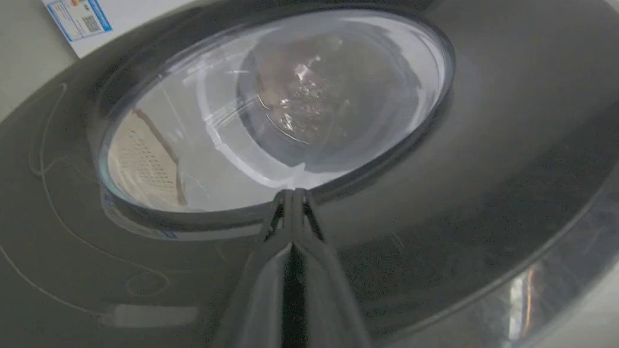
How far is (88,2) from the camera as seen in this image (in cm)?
47.6

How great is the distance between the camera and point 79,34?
0.516m

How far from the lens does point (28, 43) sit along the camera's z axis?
465 mm

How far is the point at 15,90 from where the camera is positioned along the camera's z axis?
44.7 centimetres

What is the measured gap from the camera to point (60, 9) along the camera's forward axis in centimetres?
49.3

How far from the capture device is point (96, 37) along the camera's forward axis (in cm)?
51.5

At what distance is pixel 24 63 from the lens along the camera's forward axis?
0.458m

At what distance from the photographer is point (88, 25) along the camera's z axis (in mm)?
503

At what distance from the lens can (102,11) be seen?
48.3cm
